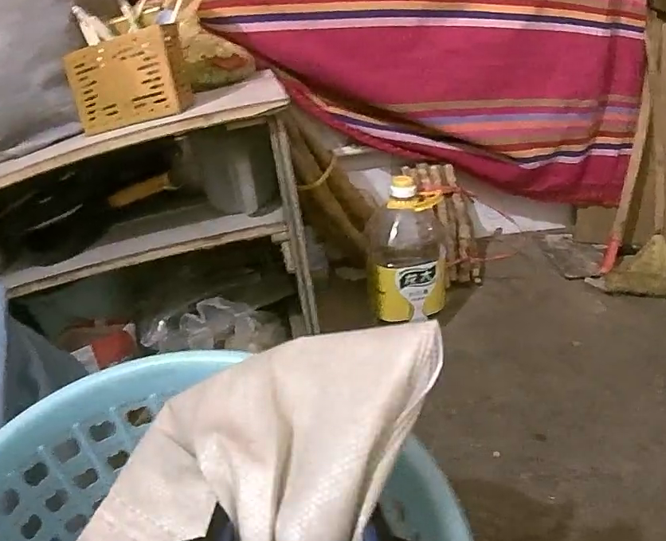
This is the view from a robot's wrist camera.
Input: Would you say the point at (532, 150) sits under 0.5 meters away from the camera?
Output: No.
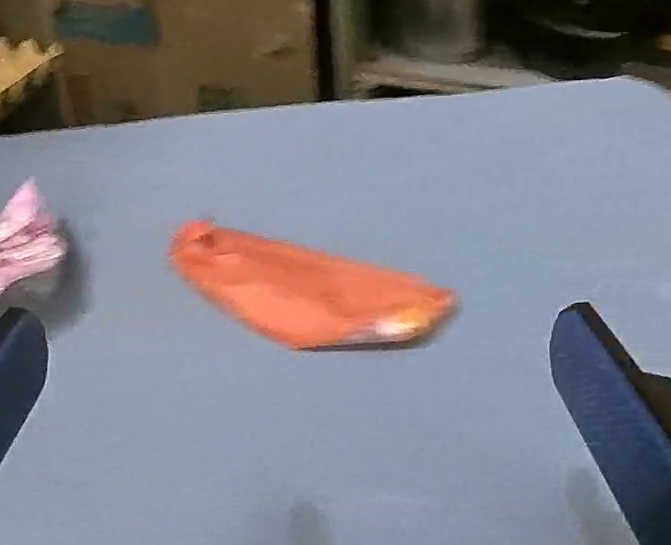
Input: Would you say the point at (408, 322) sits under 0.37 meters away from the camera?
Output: Yes.
